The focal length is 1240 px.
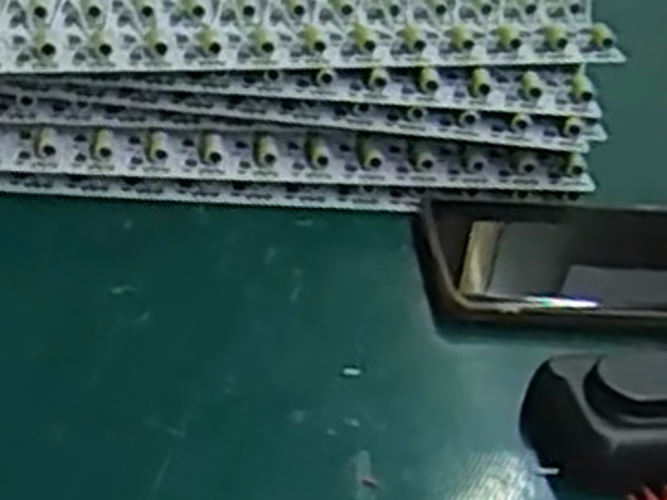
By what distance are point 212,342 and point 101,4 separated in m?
0.183

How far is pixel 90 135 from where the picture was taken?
0.511 metres

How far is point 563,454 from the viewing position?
0.401 meters

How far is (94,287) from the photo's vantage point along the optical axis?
0.457 metres

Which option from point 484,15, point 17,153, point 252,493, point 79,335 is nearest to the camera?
point 252,493

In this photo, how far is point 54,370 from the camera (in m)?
0.418

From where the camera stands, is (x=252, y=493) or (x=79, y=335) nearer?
(x=252, y=493)

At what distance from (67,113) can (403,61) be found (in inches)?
5.64

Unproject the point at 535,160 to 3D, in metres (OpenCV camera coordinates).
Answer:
(0.086, -0.038, 0.531)

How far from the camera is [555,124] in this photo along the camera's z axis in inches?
20.81

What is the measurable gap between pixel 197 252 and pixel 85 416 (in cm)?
9.9

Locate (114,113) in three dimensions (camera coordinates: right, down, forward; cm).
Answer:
(-9.1, -5.7, 51.2)

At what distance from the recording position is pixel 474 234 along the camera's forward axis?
0.529m

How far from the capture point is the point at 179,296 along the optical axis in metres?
0.455

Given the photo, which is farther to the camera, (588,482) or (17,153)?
(17,153)

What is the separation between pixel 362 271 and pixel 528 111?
0.105 metres

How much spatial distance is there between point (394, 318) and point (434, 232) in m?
0.061

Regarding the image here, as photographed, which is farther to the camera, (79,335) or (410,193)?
(410,193)

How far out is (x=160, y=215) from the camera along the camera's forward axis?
501 millimetres

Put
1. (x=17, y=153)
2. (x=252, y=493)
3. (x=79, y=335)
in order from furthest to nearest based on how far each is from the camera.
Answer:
(x=17, y=153), (x=79, y=335), (x=252, y=493)

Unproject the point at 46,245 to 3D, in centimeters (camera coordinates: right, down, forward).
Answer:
(-11.1, -0.2, 47.7)

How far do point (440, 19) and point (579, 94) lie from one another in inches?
2.92

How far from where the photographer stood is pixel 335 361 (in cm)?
43.5
